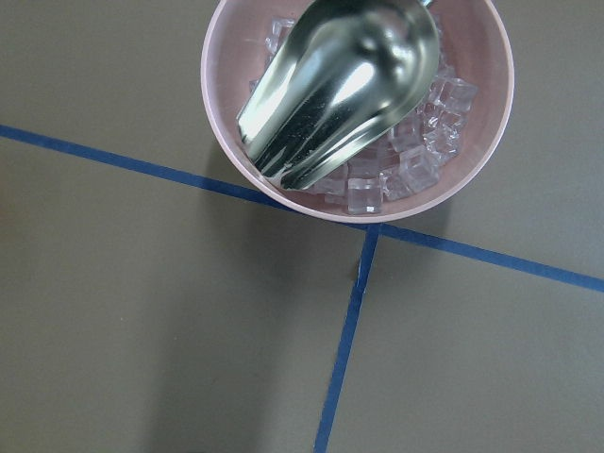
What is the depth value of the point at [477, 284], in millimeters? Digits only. 356
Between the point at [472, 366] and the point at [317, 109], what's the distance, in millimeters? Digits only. 234
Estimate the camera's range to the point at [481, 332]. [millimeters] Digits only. 351
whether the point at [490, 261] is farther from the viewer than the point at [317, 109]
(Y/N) Y
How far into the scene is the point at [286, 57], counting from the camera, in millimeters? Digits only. 297
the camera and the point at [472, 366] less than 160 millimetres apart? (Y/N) N
